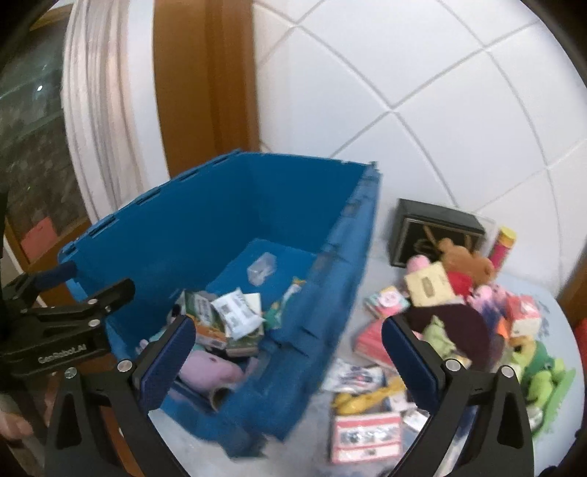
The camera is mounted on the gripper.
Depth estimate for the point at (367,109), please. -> In this image, the depth of the point at (367,109) is roughly 0.549 m.
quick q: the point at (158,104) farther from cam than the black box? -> Yes.
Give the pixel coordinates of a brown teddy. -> (466,262)
